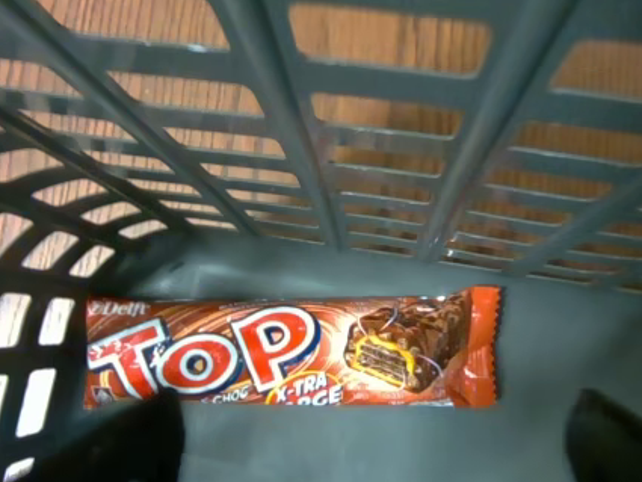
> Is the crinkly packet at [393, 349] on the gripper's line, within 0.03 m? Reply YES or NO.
NO
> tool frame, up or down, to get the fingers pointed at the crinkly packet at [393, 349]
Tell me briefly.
Shift down.
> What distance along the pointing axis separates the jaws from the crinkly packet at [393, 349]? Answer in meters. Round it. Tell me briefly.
About 0.09 m along the axis.
